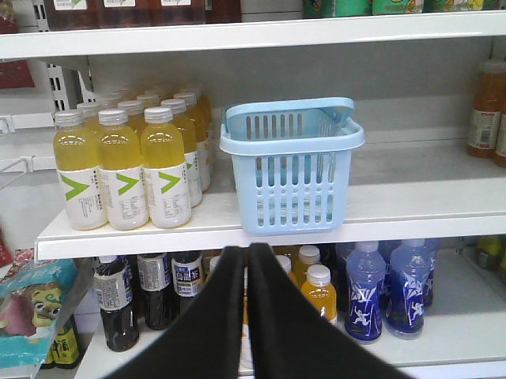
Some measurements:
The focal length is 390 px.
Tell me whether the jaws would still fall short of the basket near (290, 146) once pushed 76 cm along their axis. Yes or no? no
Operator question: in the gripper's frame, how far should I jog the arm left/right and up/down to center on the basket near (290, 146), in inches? 2.6 in right, 3.1 in down
